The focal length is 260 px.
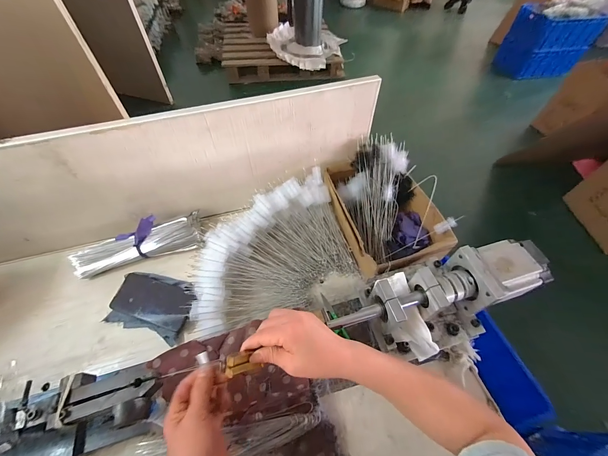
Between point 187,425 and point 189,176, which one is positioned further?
point 189,176

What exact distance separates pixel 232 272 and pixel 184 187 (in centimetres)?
22.8

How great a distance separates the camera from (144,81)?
199.8 cm

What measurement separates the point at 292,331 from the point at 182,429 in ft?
0.54

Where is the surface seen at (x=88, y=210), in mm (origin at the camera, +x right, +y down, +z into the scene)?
(-474, -38, 579)

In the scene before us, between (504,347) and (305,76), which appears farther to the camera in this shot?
(305,76)

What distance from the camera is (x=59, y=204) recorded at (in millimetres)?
538

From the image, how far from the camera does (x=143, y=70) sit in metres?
1.97

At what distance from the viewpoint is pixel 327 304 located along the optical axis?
500mm

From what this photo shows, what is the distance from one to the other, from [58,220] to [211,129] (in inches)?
15.51

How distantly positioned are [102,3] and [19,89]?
785 millimetres

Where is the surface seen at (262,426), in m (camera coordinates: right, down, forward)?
(-0.067, 0.318, 0.422)

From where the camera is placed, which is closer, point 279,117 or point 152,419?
point 152,419

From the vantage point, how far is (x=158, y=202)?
1.986ft

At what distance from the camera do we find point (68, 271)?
57.0 cm

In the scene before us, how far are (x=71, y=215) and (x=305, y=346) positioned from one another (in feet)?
1.95

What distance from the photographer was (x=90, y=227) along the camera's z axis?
1.996 feet

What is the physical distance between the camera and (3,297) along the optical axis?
1.804ft

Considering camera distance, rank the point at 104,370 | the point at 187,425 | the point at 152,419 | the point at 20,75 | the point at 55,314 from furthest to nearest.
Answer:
1. the point at 20,75
2. the point at 55,314
3. the point at 104,370
4. the point at 152,419
5. the point at 187,425

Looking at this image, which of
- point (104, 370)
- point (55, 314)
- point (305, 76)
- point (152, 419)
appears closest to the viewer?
point (152, 419)

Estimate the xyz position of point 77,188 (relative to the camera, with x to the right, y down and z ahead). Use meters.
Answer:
(-0.454, -0.080, 0.525)

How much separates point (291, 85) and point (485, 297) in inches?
104.20

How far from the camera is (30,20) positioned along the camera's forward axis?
3.789 ft
